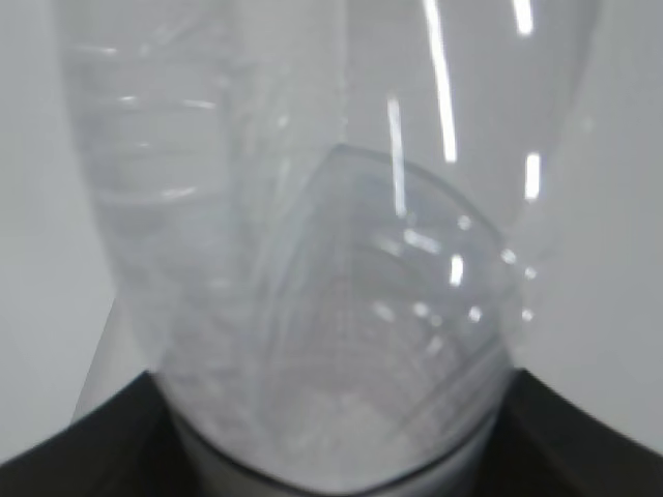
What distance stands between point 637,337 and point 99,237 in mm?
477

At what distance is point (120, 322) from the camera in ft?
1.72

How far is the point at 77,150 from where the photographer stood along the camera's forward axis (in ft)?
1.50

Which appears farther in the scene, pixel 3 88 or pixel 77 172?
pixel 77 172

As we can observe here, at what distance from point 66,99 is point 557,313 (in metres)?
0.44

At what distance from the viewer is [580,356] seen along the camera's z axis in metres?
0.39

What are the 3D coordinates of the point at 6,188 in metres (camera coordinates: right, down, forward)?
(-0.239, -0.030, 0.375)

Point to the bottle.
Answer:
[341, 258]

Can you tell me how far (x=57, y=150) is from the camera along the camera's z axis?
1.406 ft

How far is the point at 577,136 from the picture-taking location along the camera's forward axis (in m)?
0.41

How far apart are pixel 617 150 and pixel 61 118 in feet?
1.50

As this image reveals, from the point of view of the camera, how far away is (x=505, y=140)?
1.380 feet

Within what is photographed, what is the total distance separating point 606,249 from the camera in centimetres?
39.9

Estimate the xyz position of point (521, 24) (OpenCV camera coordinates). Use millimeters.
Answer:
(157, -172, 429)

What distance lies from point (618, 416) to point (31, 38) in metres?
0.53

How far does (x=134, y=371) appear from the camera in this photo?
0.50m
